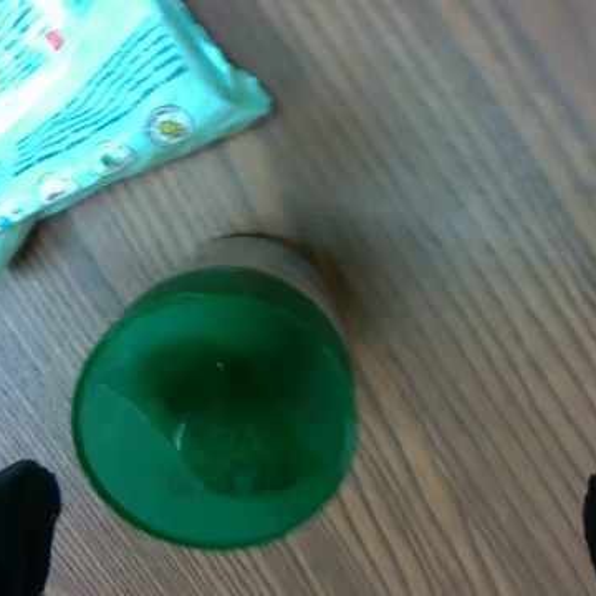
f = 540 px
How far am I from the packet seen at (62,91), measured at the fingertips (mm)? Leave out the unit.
142

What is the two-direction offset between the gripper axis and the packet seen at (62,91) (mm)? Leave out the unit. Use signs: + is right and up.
(-82, 60)

